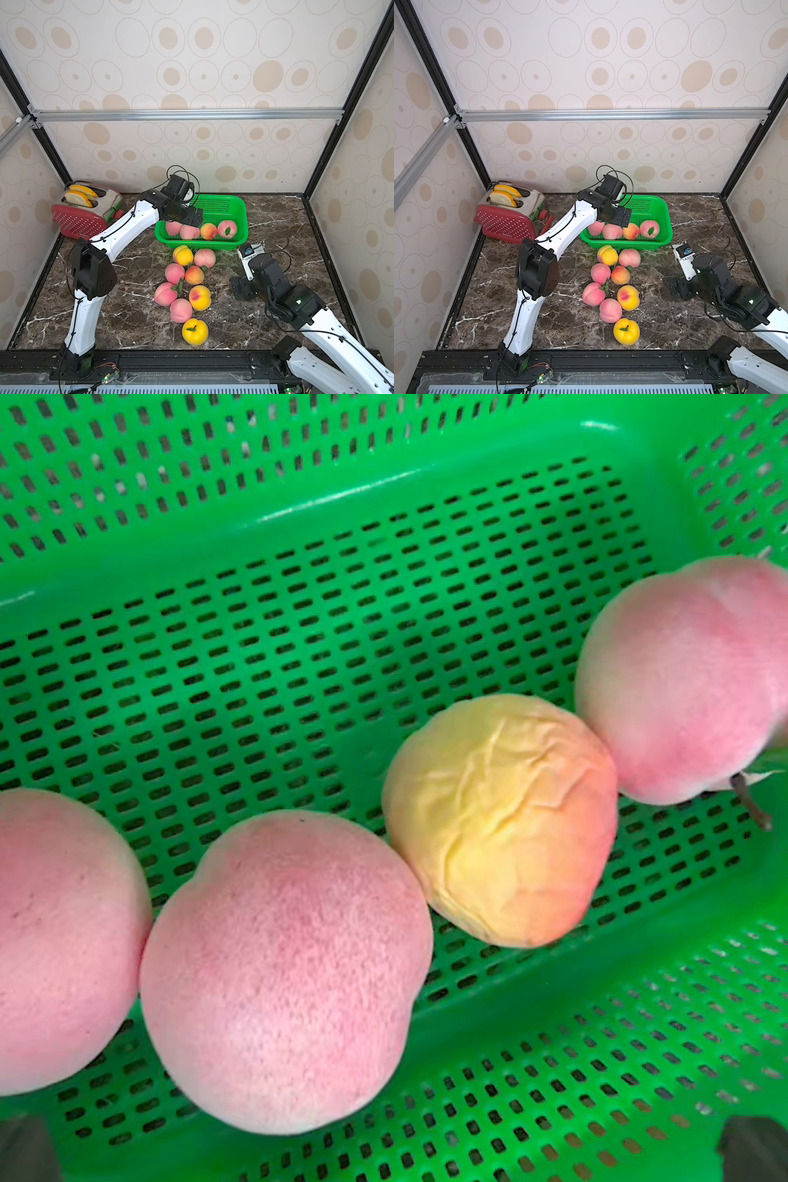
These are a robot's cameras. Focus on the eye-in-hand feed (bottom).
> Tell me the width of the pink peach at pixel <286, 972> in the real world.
About 7.1 cm
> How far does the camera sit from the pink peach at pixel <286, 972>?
About 17.3 cm
